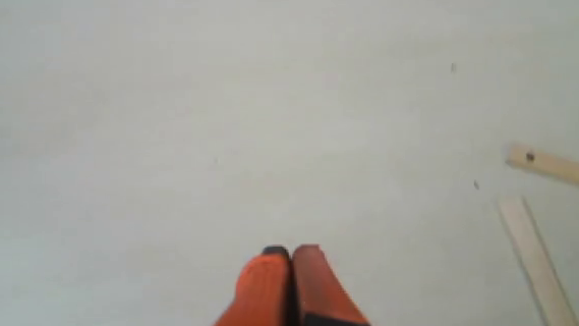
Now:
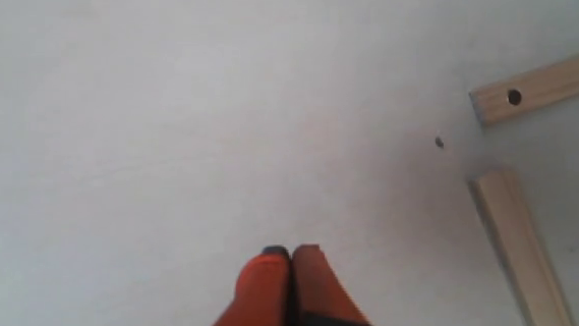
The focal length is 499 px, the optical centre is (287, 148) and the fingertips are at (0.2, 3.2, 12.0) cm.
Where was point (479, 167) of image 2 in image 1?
[504, 195]
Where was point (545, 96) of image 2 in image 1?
[552, 169]
